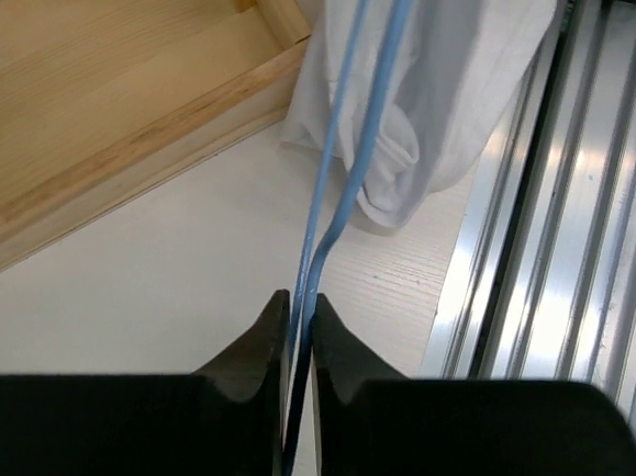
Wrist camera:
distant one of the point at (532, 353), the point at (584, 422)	the point at (532, 353)
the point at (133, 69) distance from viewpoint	13.4 inches
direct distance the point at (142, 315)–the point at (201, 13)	9.6 inches
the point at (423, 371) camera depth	11.3 inches
